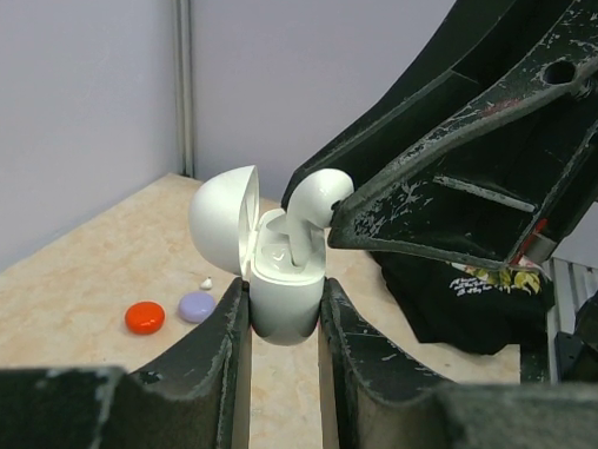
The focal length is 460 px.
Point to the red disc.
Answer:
[146,318]

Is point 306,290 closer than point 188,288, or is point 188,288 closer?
point 306,290

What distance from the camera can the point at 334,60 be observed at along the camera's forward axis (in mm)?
802

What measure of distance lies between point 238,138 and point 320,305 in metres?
0.854

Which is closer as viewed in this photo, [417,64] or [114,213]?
[417,64]

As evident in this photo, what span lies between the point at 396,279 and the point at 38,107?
22.57 inches

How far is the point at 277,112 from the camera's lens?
888 millimetres

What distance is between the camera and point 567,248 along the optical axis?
790 mm

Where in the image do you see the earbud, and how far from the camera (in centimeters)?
(314, 199), 11.8 centimeters

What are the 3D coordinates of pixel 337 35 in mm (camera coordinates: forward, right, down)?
(783, 64, -319)

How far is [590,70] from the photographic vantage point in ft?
0.413

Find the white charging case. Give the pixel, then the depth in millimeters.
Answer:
(285, 296), 117 millimeters

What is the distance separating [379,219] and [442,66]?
2.21 inches

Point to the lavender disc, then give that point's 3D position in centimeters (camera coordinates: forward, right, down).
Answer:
(194, 306), at (59.4, -13.6, 10.7)

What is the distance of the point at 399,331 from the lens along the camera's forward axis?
617mm

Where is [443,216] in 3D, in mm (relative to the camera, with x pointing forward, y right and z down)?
(147, 46, -3)

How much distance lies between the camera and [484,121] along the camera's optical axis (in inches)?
4.90

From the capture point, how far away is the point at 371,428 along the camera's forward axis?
0.057m

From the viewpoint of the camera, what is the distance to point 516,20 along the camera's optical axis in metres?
0.149

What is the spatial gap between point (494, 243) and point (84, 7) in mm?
724

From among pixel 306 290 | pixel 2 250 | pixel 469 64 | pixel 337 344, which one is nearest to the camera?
pixel 337 344
